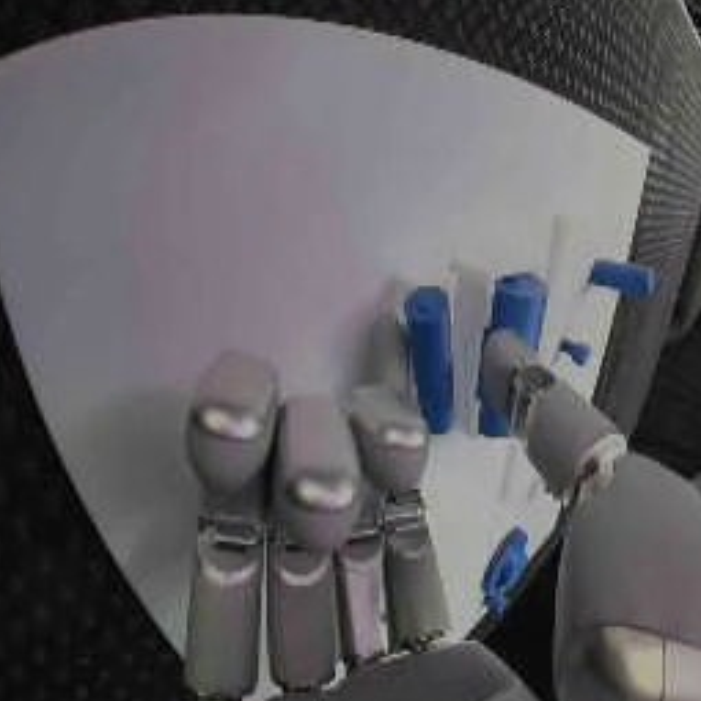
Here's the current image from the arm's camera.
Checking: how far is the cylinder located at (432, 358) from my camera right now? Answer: 13.2 cm
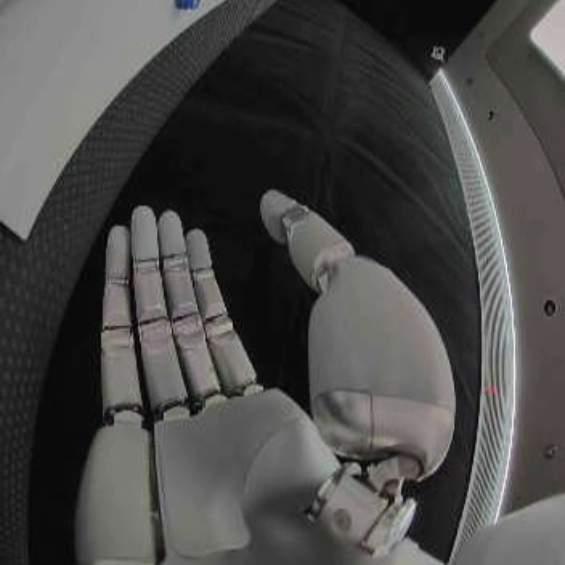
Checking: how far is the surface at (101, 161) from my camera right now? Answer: 15.2 cm
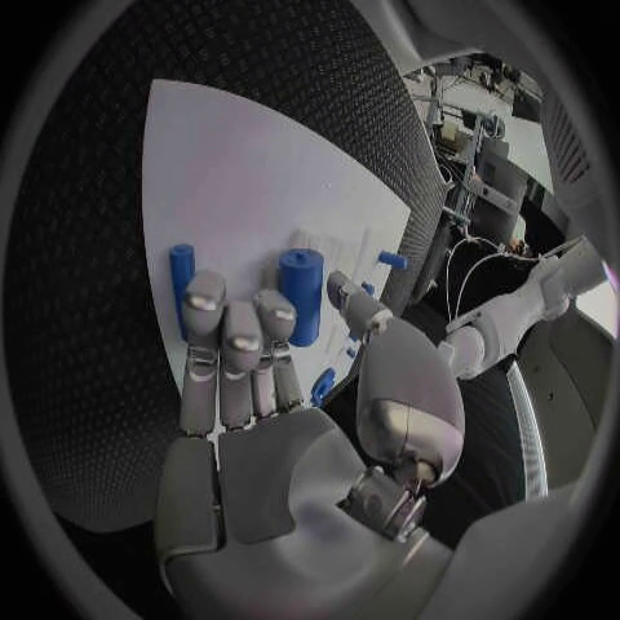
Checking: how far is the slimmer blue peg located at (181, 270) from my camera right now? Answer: 7.9 cm
